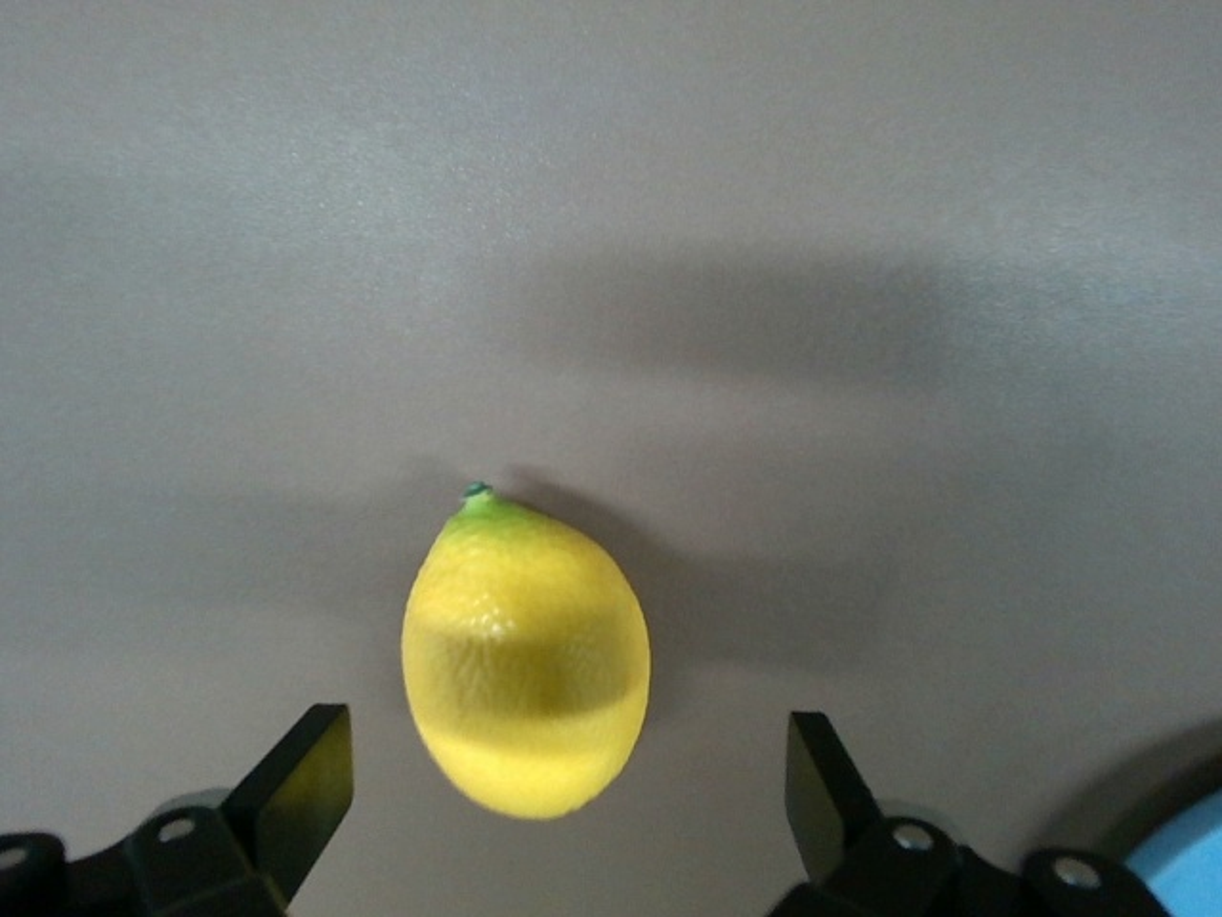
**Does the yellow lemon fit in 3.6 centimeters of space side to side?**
no

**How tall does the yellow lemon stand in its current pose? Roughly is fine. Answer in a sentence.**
In this pose, the height of the yellow lemon is 6 centimeters.

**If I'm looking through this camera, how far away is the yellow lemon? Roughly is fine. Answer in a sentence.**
Relative to the camera, the yellow lemon sits at a depth of 17 centimeters.

